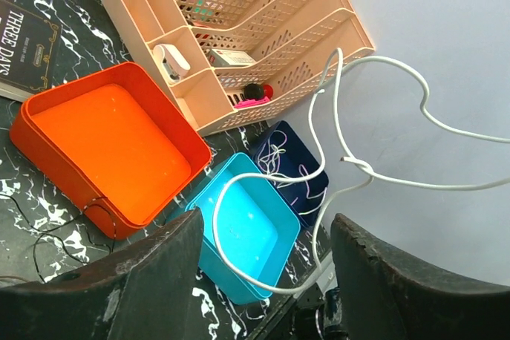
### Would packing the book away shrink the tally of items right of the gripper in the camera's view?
no

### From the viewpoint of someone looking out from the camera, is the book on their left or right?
left

